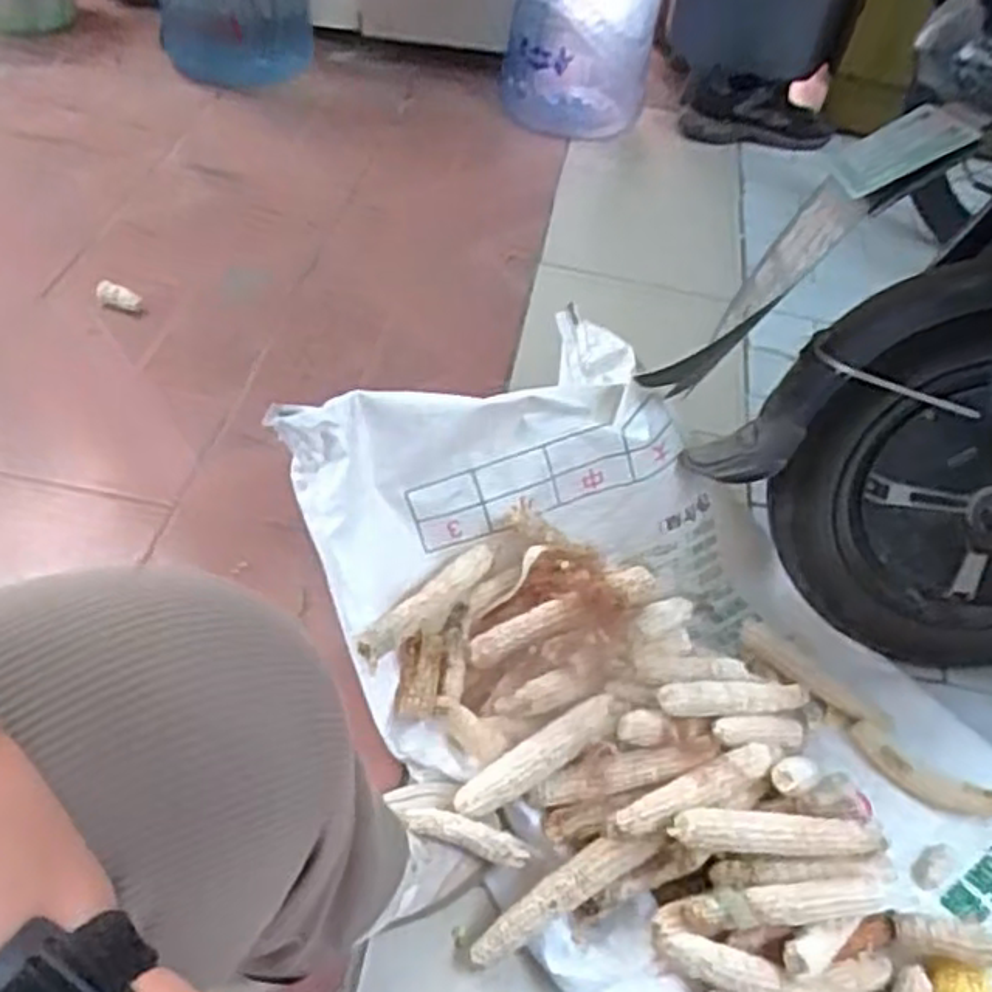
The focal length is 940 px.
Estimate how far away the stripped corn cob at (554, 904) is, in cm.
71.1
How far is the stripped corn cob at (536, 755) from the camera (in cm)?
73.3
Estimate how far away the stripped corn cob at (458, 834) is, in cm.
72.6
